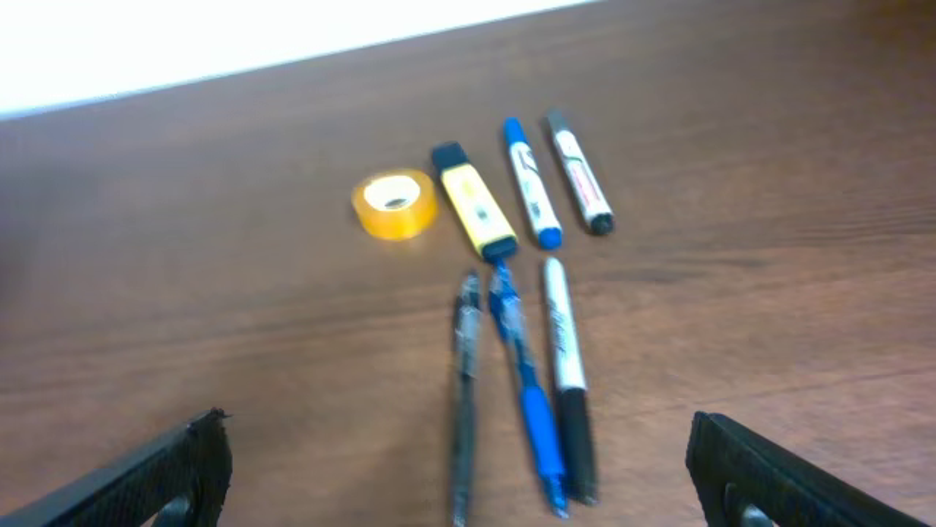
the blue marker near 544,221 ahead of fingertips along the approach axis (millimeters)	207
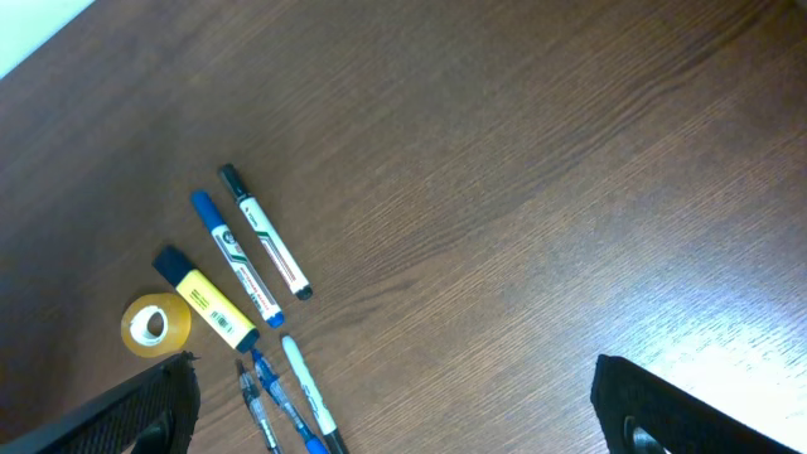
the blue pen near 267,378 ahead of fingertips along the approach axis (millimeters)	190
